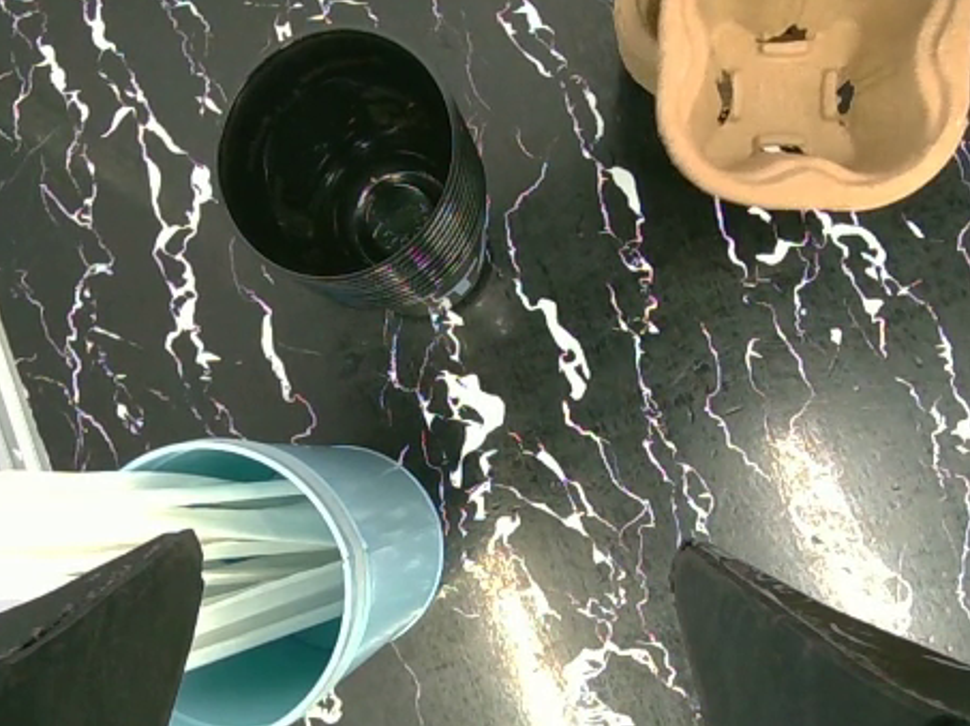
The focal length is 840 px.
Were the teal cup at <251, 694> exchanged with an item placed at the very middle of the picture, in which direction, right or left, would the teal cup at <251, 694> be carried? right
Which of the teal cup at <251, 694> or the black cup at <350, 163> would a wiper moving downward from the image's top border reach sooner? the black cup
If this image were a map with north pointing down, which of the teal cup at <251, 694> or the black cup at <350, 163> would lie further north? the teal cup
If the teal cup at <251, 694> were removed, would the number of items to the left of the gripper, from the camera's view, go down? yes
